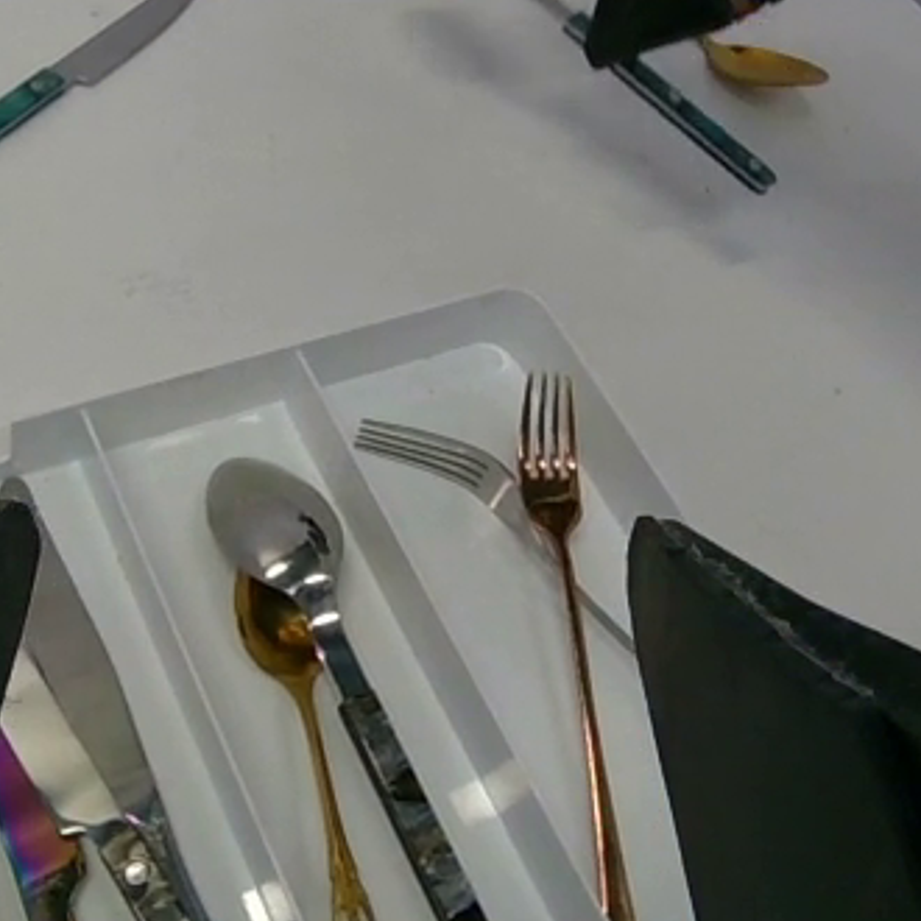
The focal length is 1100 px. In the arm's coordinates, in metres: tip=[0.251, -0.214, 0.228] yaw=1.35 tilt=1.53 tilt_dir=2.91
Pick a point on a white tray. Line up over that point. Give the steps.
White tray: pixel (453, 615)
Spot straight below the gripper: (165, 891)
Offset right in the image ≈ 0.090 m
Offset up in the image ≈ 0.098 m
Image right, in the arm's axes = (cos(yaw), sin(yaw)) = (cos(1.35), sin(1.35)) = (0.219, 0.976)
Image up, in the arm's axes = (-sin(yaw), cos(yaw)) = (-0.976, 0.219)
Move = offset right × image right + offset up × image up = 0.090 × (0.219, 0.976) + 0.098 × (-0.976, 0.219) = (-0.076, 0.109) m
New position = tip + move = (0.251, -0.214) + (-0.076, 0.109) = (0.175, -0.105) m
Length of the move = √((-0.076)² + 0.109²) = 0.133 m
Lined up before moving (within 0.02 m)? 0.133 ≥ 0.02, so no
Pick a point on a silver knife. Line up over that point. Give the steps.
Silver knife: pixel (135, 29)
Spot straight below the gripper: (165, 891)
Offset right in the image ≈ -0.059 m
Offset up in the image ≈ 0.378 m
Image right, in the arm's axes = (cos(yaw), sin(yaw)) = (cos(1.35), sin(1.35)) = (0.219, 0.976)
Image up, in the arm's axes = (-sin(yaw), cos(yaw)) = (-0.976, 0.219)
Move = offset right × image right + offset up × image up = -0.059 × (0.219, 0.976) + 0.378 × (-0.976, 0.219) = (-0.382, 0.025) m
New position = tip + move = (0.251, -0.214) + (-0.382, 0.025) = (-0.131, -0.189) m
Length of the move = √((-0.382)² + 0.025²) = 0.383 m
Lined up before moving (within 0.02 m)? 0.383 ≥ 0.02, so no
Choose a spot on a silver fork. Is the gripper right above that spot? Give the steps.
Silver fork: pixel (433, 453)
Spot straight below the gripper: (165, 891)
Offset right in the image ≈ 0.083 m
Offset up in the image ≈ 0.164 m
Image right, in the arm's axes = (cos(yaw), sin(yaw)) = (cos(1.35), sin(1.35)) = (0.219, 0.976)
Image up, in the arm's axes = (-sin(yaw), cos(yaw)) = (-0.976, 0.219)
Move = offset right × image right + offset up × image up = 0.083 × (0.219, 0.976) + 0.164 × (-0.976, 0.219) = (-0.142, 0.117) m
New position = tip + move = (0.251, -0.214) + (-0.142, 0.117) = (0.109, -0.097) m
Length of the move = √((-0.142)² + 0.117²) = 0.184 m
Lined up (within 0.02 m)? 0.184 ≥ 0.02, so no
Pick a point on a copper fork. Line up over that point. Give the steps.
Copper fork: pixel (545, 425)
Spot straight below the gripper: (165, 891)
Offset right in the image ≈ 0.119 m
Offset up in the image ≈ 0.166 m
Image right, in the arm's axes = (cos(yaw), sin(yaw)) = (cos(1.35), sin(1.35)) = (0.219, 0.976)
Image up, in the arm's axes = (-sin(yaw), cos(yaw)) = (-0.976, 0.219)
Move = offset right × image right + offset up × image up = 0.119 × (0.219, 0.976) + 0.166 × (-0.976, 0.219) = (-0.136, 0.152) m
New position = tip + move = (0.251, -0.214) + (-0.136, 0.152) = (0.115, -0.062) m
Length of the move = √((-0.136)² + 0.152²) = 0.204 m
Lined up before moving (within 0.02 m)? 0.204 ≥ 0.02, so no
